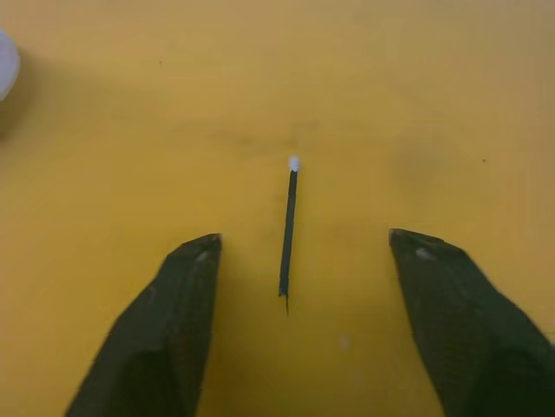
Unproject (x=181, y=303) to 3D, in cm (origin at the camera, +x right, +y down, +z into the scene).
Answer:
(-1.8, 1.9, 6.6)

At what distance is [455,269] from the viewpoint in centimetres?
7.3

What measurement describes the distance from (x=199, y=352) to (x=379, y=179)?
0.287ft

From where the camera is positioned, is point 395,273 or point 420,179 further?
point 420,179

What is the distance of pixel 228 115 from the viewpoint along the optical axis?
0.487ft

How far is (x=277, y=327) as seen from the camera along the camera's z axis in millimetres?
96

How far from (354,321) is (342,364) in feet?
0.041

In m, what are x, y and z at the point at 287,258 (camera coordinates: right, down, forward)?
(0.003, 0.016, 0.109)

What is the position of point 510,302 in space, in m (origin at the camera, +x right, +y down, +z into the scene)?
(0.045, 0.018, 0.065)

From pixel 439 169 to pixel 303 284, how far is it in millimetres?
73

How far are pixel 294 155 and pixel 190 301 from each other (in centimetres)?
8.1

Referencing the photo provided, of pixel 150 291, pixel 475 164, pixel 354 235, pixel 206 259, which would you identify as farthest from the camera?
pixel 475 164

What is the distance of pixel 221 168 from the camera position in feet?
0.428

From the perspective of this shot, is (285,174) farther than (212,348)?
Yes

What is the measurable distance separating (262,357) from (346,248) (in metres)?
0.043

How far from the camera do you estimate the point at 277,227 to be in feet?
0.380

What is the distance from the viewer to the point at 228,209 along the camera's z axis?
0.119m

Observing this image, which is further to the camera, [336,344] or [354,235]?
[354,235]

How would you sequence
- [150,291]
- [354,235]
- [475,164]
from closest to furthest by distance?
[150,291], [354,235], [475,164]

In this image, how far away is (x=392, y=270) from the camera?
0.346ft

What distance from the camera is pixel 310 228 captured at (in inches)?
4.57

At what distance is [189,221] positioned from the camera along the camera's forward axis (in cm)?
11.6
